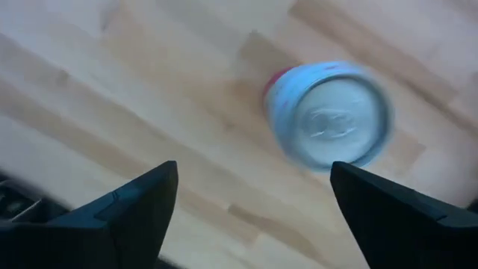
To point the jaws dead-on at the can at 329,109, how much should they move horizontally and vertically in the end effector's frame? right: 1in, up: 1in
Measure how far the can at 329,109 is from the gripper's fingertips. 2in
